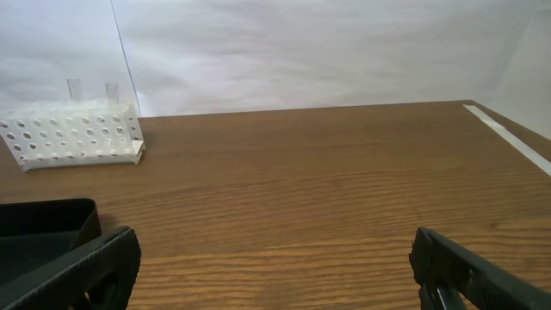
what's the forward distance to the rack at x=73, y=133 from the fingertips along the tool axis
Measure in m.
0.282 metres.
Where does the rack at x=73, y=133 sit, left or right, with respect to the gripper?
Left.
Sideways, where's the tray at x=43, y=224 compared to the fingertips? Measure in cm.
Left by 27.6 centimetres.
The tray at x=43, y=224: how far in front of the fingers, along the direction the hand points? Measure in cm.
13.9 centimetres.
